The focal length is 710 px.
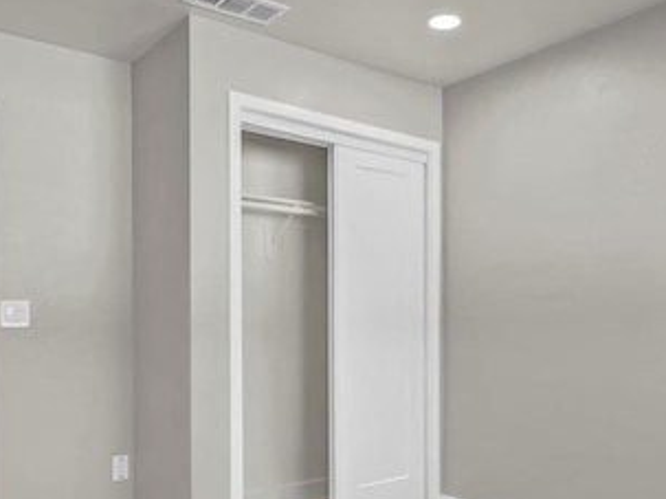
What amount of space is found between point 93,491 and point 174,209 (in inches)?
57.6

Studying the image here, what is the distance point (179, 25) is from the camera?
10.8 feet

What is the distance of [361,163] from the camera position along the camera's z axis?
12.4ft

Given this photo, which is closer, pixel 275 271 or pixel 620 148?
pixel 620 148

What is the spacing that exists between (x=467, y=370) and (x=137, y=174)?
2.02 metres

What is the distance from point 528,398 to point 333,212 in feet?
4.49

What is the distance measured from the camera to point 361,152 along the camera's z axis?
3.80 meters

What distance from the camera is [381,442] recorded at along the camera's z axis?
373 centimetres

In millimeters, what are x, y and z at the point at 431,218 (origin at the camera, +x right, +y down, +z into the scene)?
(559, -164, 4028)

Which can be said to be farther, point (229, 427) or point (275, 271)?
point (275, 271)

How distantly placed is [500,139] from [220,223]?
5.10 feet

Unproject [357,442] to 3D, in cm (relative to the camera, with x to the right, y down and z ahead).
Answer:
(13, 102, 363)

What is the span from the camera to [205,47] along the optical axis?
3243 millimetres

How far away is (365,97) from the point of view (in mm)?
3801

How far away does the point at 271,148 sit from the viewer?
4362 mm

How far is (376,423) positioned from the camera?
147 inches

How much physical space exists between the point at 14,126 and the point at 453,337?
8.11ft

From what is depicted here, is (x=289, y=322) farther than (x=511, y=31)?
Yes

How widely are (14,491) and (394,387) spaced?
1.96 metres

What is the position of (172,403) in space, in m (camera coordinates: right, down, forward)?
(-0.74, 0.71, 3.21)

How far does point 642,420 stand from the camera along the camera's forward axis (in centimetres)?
297
